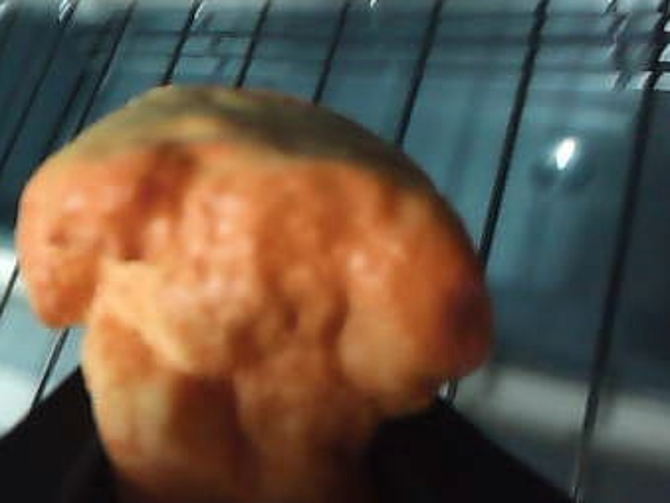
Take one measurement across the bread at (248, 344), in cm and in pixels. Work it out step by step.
Real span ≈ 3.9 cm
Edge pixels: (94, 418), (468, 240)
Span in the image = √((468 − 94)² + (418 − 240)²) = 414 px
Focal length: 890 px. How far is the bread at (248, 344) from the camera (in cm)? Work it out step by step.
Depth = focal length × real span ÷ span in the image = 890 × 3.9 ÷ 414 = 8.4 cm
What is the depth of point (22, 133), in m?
0.313
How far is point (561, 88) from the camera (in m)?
0.246
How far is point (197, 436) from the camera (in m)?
0.078
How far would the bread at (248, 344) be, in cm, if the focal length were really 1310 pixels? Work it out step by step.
Depth = focal length × real span ÷ span in the image = 1310 × 3.9 ÷ 414 = 12.3 cm
